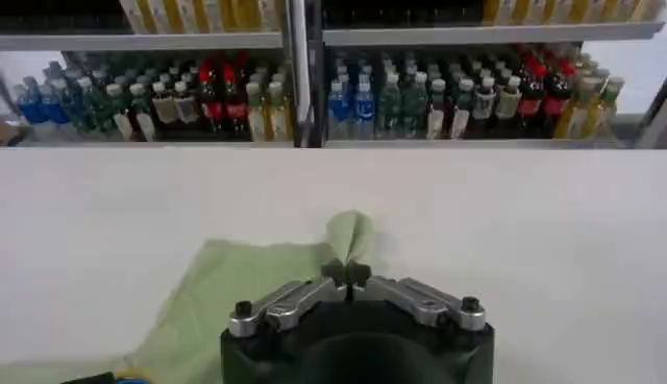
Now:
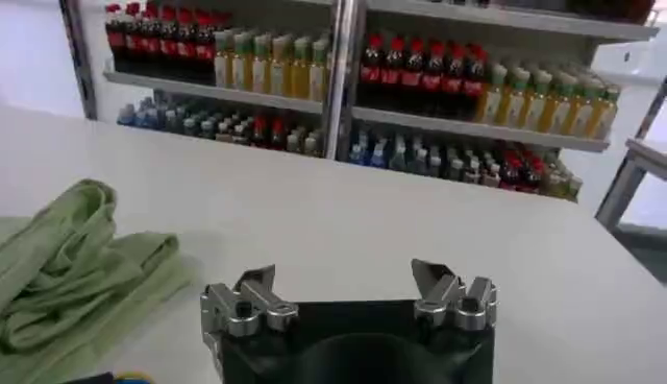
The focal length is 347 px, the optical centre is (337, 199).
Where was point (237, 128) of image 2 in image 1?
[178, 87]
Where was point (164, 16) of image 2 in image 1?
out of view
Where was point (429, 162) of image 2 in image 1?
[431, 88]
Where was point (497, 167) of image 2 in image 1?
[517, 80]
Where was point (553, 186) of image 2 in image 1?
[588, 92]
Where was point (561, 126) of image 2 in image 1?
[600, 11]
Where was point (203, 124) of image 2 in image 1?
[133, 89]
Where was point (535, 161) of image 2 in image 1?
[561, 63]
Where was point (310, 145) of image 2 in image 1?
[276, 93]
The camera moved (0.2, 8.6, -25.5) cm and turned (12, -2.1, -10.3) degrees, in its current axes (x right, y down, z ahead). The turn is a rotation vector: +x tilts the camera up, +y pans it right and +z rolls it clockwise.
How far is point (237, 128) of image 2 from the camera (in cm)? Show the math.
Same point in image 1: (178, 87)
Lens distortion: small
With the camera's turn undone = (178, 87) rotated by (-12, 2.1, 10.3) degrees = (215, 141)
Parallax in x = 215 - 237 = -22 px
Pixels from centre = 215 - 337 = -122 px
Depth = (focal length · move right - pixels from centre · move ahead) / parallax = (347 · 0.2 - (-122) · (-25.5)) / (-22) = (69.4 - 3111) / (-22) = -3041.6 / (-22) = 138.3 cm
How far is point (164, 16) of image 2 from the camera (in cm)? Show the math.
Same point in image 1: out of view, so can't triangulate
Depth by eye ≈ 129.3 cm
